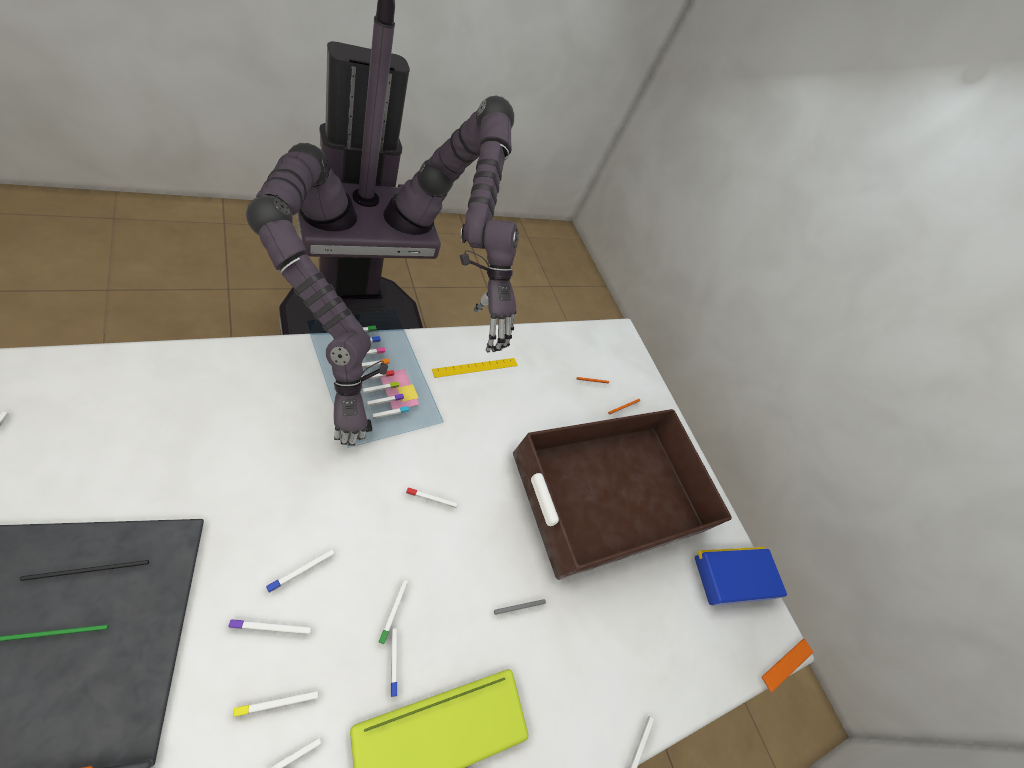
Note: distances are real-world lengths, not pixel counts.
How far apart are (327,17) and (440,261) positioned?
121.9 cm

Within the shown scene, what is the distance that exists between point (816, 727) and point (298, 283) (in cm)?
268.5

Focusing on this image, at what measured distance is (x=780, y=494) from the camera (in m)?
2.255

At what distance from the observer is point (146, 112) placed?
2.097 metres

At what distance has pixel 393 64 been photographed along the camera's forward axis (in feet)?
4.631

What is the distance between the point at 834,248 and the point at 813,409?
682mm

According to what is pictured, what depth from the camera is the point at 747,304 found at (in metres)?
2.311

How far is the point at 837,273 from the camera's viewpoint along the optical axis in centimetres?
193.4

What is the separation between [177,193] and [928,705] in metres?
4.033

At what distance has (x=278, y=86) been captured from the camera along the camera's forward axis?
2.174 metres

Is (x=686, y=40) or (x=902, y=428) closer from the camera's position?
(x=902, y=428)

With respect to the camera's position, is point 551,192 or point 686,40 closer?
point 686,40

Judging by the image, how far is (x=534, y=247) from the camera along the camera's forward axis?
3212 millimetres

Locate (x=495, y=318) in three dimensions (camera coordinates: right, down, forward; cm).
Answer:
(-4.2, -16.5, 119.3)

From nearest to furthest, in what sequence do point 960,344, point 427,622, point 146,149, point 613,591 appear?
point 427,622, point 613,591, point 960,344, point 146,149

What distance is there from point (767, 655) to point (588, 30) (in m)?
2.796

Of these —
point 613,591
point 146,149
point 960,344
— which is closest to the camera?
point 613,591

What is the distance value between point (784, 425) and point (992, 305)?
85.7 cm

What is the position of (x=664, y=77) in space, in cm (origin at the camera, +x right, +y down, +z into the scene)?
(84.8, -170.5, 262.8)

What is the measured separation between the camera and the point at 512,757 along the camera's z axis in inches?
40.02

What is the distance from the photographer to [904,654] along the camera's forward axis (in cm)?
185.4

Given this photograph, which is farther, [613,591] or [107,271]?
[107,271]

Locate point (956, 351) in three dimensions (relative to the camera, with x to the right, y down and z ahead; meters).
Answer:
(1.526, -0.112, 1.622)
